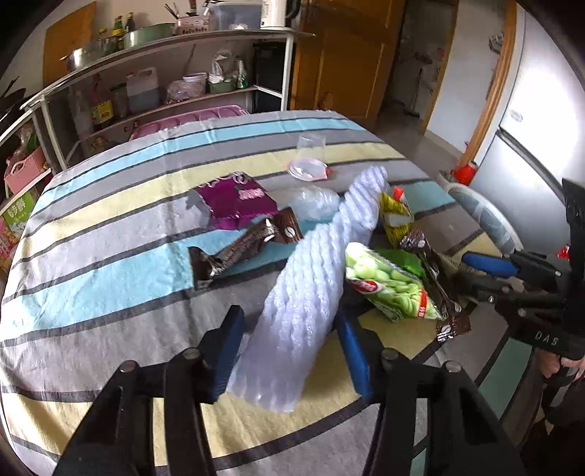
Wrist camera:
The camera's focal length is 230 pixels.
**Question:** closer one? the point at [471, 226] / the white foam sleeve located at [310, 292]
**Answer:** The white foam sleeve located at [310, 292].

**Question:** How much distance separates the camera from the point at [123, 176]?
**Answer:** Approximately 8.2 in.

**Question:** How much more depth does the point at [250, 131] have than the point at [438, 251]?
**Answer:** Approximately 4.4 in.

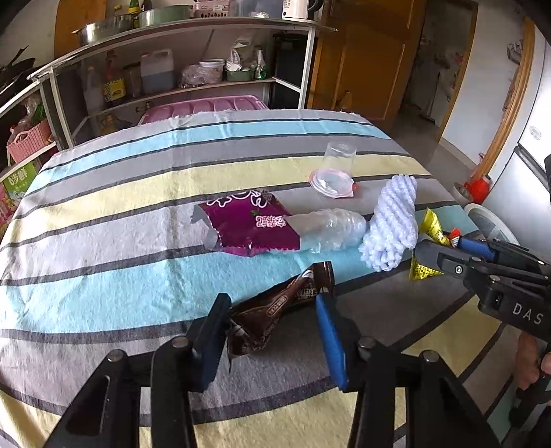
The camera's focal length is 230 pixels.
**Question:** closer one? the white foam roll located at [393, 223] / the striped tablecloth located at [128, 215]
**Answer:** The white foam roll.

**Question:** How much distance separates the camera from the point at [396, 190]?
**Answer:** Approximately 6.8 in.

**Question:** How much more depth does the point at [405, 147] have than the point at [217, 302]?
**Answer:** Approximately 58.8 in.

